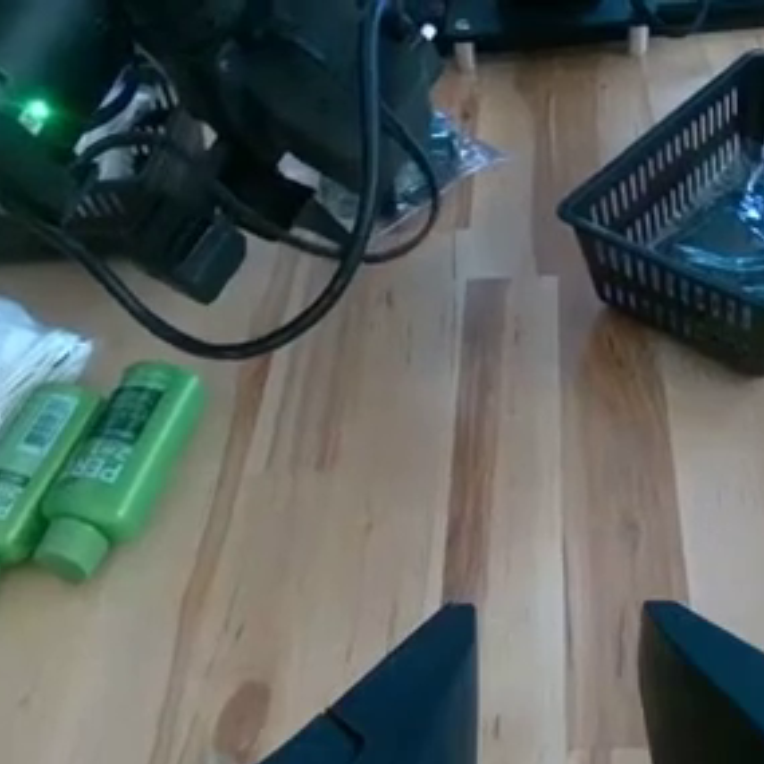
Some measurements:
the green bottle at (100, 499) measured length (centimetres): 9.7
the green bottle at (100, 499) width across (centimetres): 3.9
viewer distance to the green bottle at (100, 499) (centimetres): 33.0
